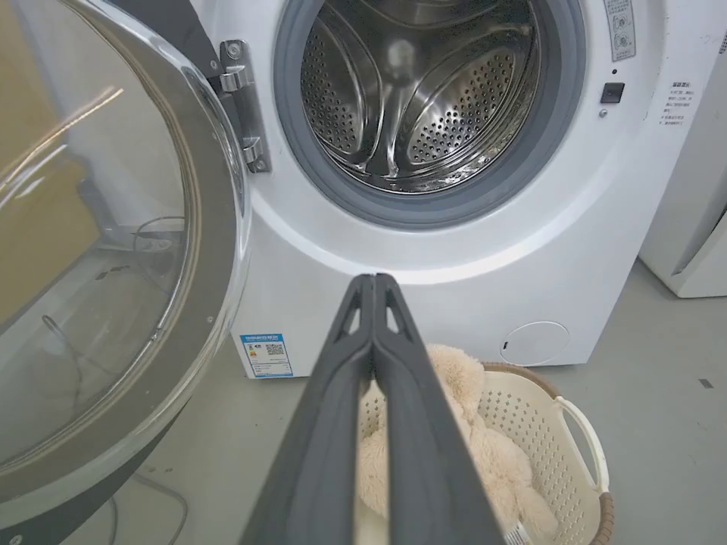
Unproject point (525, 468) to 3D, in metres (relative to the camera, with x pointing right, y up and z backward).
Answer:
(0.196, -0.239, -0.438)

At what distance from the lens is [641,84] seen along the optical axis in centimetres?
37.4

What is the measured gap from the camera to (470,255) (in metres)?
0.516

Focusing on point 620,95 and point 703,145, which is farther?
point 703,145

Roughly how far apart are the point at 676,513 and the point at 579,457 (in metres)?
0.223

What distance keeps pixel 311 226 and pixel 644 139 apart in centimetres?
41.7

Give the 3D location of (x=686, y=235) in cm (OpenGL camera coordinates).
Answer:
(68.6, 7.9, -72.9)

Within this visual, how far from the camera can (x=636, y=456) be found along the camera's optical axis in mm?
529

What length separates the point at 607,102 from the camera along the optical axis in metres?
0.391

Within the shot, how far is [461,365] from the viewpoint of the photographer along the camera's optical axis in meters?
0.469

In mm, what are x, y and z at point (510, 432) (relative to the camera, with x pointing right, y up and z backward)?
(205, -225, -509)

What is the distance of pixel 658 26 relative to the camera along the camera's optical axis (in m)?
0.333

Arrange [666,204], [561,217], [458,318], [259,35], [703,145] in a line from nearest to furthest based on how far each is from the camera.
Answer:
[259,35] → [561,217] → [458,318] → [703,145] → [666,204]

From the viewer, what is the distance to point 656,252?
2.702 feet

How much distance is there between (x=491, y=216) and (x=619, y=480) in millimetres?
424

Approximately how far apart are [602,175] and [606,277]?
0.163 metres

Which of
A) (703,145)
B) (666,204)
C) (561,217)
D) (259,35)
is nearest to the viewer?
(259,35)

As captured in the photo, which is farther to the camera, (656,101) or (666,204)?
(666,204)

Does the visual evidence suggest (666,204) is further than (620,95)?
Yes

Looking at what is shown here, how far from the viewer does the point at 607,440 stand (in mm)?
551

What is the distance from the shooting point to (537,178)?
45.3cm

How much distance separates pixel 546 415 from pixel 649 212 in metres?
0.297

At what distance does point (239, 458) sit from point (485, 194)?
1.779 ft
